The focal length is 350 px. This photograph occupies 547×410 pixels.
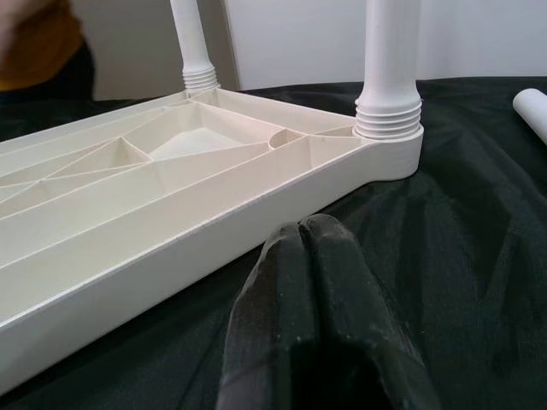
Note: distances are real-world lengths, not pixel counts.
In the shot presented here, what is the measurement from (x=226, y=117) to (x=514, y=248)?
0.279m

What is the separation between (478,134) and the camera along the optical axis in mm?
290

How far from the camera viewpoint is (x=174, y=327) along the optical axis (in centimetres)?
16.2

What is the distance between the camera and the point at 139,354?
151mm

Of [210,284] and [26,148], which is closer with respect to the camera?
[210,284]

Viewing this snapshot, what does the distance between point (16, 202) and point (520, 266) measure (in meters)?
0.305

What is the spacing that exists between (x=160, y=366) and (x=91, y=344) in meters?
0.038

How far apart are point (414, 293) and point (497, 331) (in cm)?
3.3

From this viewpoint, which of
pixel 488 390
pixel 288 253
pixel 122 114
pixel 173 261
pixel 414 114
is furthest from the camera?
pixel 122 114

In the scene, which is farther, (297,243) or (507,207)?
(507,207)

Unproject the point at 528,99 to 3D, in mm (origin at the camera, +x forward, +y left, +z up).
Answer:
(288, -214, 85)

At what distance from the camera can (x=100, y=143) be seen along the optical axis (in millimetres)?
338

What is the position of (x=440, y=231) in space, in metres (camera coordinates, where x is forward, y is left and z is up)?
(0.189, -0.092, -0.017)

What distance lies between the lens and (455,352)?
0.427 ft

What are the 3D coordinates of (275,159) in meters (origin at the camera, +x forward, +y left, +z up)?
(0.243, -0.002, 0.029)

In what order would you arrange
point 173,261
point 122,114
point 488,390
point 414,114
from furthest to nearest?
point 122,114, point 414,114, point 173,261, point 488,390

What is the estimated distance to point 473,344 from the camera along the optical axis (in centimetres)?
13.2

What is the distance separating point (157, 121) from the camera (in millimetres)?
377

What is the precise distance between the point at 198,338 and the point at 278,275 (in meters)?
0.109

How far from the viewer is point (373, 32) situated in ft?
0.712

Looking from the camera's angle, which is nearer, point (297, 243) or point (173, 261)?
point (297, 243)

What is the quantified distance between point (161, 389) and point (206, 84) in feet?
1.409

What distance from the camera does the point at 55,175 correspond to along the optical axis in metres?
0.266
